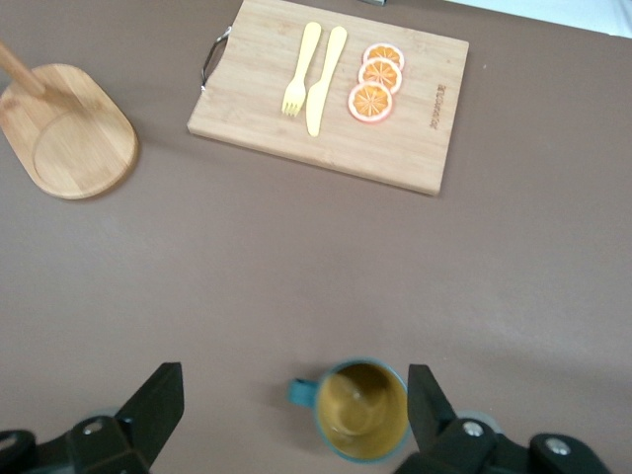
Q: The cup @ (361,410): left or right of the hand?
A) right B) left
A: A) right
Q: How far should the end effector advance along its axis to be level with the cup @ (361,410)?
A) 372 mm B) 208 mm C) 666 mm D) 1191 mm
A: B) 208 mm
